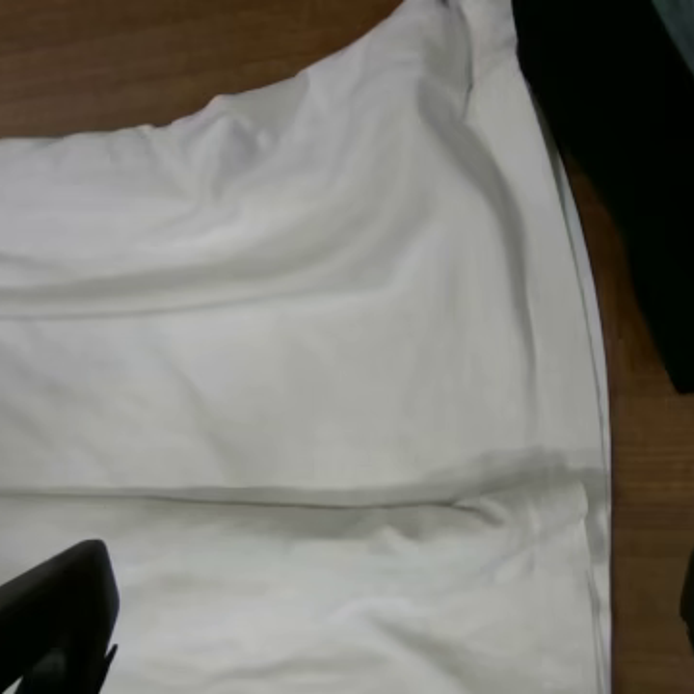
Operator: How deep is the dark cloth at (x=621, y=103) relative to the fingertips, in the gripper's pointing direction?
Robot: approx. 196 millimetres
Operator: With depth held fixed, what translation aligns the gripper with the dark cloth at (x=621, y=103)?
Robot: right by 83 millimetres and up by 56 millimetres
